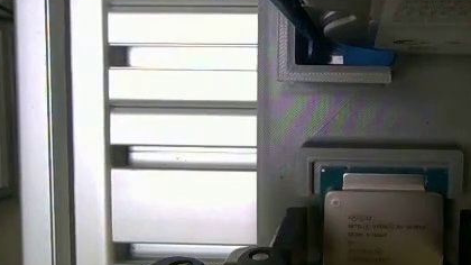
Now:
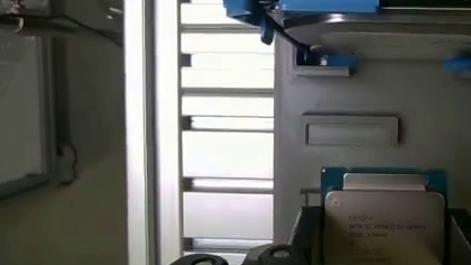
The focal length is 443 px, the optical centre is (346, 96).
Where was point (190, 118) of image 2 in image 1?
[125, 149]
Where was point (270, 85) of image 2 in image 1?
[251, 97]
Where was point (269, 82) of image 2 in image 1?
[250, 92]
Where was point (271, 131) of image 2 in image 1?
[253, 169]
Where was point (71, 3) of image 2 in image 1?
out of view
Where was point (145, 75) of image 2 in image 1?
[51, 80]
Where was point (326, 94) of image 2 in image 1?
[341, 111]
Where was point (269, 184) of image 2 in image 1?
hidden
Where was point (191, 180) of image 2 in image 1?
[127, 243]
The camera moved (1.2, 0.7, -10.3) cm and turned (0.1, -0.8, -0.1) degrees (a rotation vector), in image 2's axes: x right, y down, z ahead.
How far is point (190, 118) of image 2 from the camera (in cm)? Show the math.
In image 1: (125, 149)
Lens distortion: small
Corrected for the turn = (125, 149) rotated by (-0.1, 0.8, 0.1) degrees = (133, 149)
Parallax in x = 133 − 190 = -57 px
Pixels from centre = 133 − 346 = -213 px
Depth = (focal length × move right − pixels from centre × move ahead) ÷ parallax = (443 × 1.2 − (-213) × (-10.3)) ÷ (-57) = (531.6 − 2193.9) ÷ (-57) = -1662.3 ÷ (-57) = 29.2 cm
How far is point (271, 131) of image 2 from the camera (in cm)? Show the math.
In image 1: (253, 169)
Lens distortion: small
Corrected for the turn = (253, 169) rotated by (-0.1, 0.8, 0.1) degrees = (259, 169)
Parallax in y = 169 − 131 = 38 px
Pixels from centre = 169 − 96 = 73 px
Depth = (focal length × move down − pixels from centre × move ahead) ÷ parallax = (443 × 0.7 − 73 × (-10.3)) ÷ 38 = (310.1 − (-751.9)) ÷ 38 = 1062 ÷ 38 = 27.9 cm
